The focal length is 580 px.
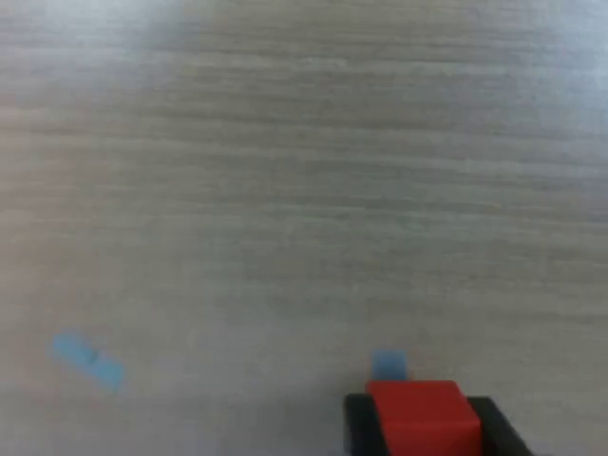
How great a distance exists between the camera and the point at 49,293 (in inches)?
6.85

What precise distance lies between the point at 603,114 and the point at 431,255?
0.203 feet

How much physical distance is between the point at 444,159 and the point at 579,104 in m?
0.040

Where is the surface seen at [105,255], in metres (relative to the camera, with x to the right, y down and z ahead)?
(-0.058, 0.007, 0.172)

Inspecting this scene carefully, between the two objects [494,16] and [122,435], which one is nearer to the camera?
[494,16]

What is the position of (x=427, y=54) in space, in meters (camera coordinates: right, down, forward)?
(0.034, -0.048, 0.161)

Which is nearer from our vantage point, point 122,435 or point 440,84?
point 440,84

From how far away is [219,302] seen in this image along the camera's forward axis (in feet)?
0.576

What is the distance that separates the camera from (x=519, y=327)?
0.179 m

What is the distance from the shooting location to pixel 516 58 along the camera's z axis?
0.531ft

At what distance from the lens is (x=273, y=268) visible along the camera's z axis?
0.174 meters

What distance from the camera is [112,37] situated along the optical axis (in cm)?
15.9

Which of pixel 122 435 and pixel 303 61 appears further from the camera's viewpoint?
pixel 122 435

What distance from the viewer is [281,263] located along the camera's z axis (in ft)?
0.568

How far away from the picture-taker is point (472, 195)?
17.0 centimetres

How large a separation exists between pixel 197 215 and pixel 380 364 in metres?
0.073

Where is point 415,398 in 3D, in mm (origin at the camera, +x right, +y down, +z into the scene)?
(30, 45, 154)

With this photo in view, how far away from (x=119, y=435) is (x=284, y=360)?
0.058m

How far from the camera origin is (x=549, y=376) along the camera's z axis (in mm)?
182

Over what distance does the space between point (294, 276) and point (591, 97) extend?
3.88 inches

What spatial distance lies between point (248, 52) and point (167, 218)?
0.052 meters
